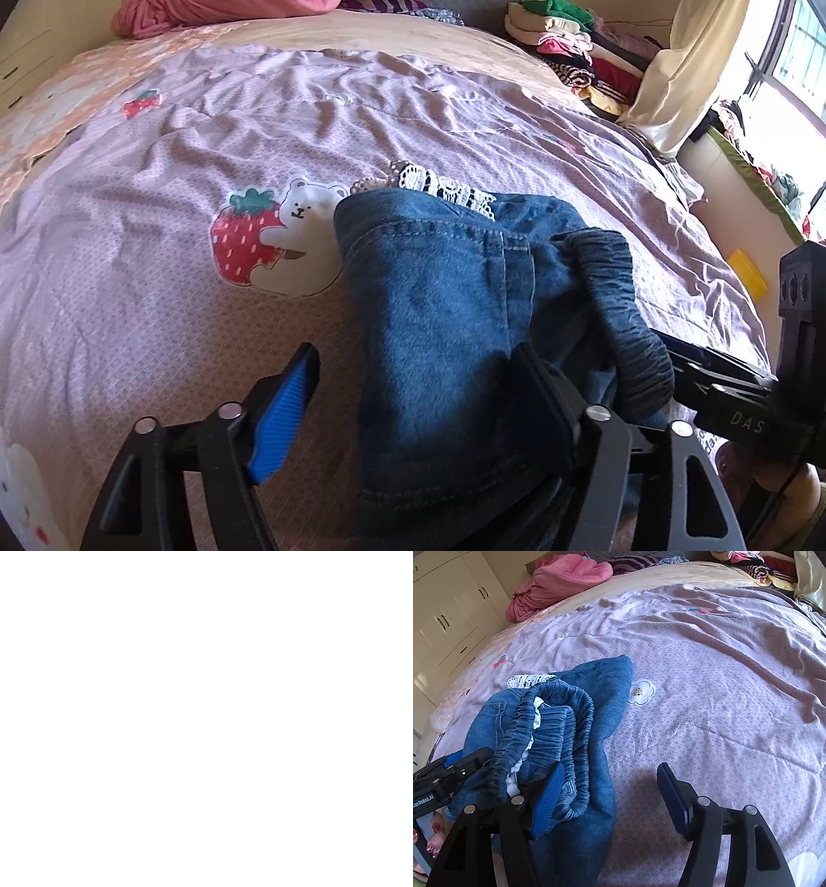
the spot at (508,731) range from camera:
10 centimeters
distance between the spot at (586,742) and the waistband at pixel (554,716):
3 centimeters
Euclidean distance the spot at (487,599) to the spot at (641,697):
296 centimeters
camera-to-waistband at pixel (554,716) distance:
12 centimeters
closer to camera (the spot at (641,697) vs the spot at (583,777)):
the spot at (583,777)
Euclidean the spot at (519,735)–the spot at (508,731):
1 centimeter
